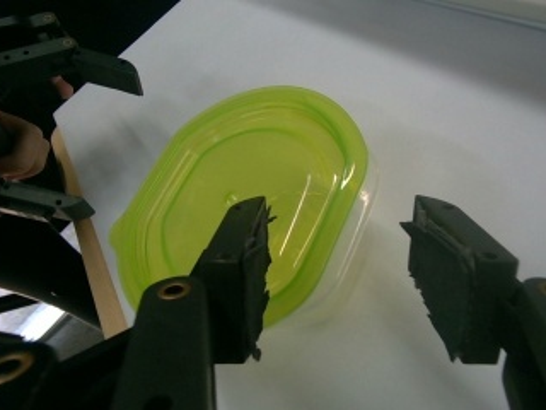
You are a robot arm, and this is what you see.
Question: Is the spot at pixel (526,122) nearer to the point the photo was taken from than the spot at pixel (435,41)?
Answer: yes

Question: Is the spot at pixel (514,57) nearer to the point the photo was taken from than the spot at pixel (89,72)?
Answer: yes

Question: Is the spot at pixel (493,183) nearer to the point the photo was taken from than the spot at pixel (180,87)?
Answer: yes

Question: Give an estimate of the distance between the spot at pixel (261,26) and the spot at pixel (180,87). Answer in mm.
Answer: 87 millimeters

